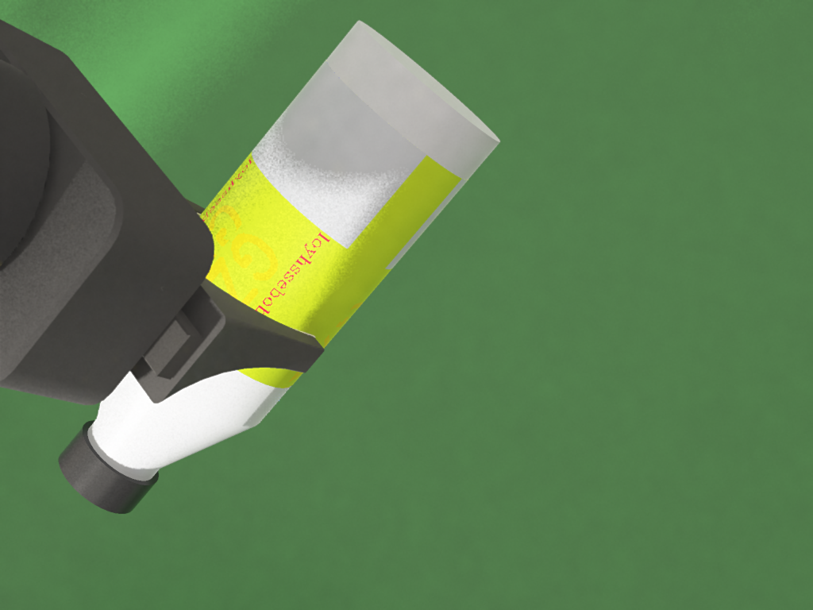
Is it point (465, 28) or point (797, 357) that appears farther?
point (465, 28)

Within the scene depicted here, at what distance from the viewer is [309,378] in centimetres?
152.9

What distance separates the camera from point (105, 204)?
0.288 m

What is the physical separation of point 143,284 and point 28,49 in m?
0.077

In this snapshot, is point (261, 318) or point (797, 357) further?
point (797, 357)

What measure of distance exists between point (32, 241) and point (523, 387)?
1227 millimetres

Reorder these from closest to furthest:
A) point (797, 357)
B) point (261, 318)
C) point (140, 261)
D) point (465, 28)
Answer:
point (140, 261) < point (261, 318) < point (797, 357) < point (465, 28)

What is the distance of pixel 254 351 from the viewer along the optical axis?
35.8 centimetres

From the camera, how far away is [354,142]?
1.216 feet

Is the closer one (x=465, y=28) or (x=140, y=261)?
(x=140, y=261)

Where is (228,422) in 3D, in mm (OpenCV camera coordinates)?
(-54, 36, 398)

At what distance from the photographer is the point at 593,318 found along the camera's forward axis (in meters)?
1.511

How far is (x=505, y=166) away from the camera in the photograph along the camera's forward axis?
1.568 metres

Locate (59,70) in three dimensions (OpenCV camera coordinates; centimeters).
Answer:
(-9.0, -6.1, 33.7)

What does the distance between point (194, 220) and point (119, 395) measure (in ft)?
0.356

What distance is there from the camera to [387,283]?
154.7 centimetres

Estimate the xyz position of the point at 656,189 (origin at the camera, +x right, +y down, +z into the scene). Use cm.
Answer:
(29.7, -13.7, 154.1)

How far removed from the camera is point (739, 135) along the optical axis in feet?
5.077

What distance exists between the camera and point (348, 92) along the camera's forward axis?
1.220ft

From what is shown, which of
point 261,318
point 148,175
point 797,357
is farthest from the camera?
point 797,357

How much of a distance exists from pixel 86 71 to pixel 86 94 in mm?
1381

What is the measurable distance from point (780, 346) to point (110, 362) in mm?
1271
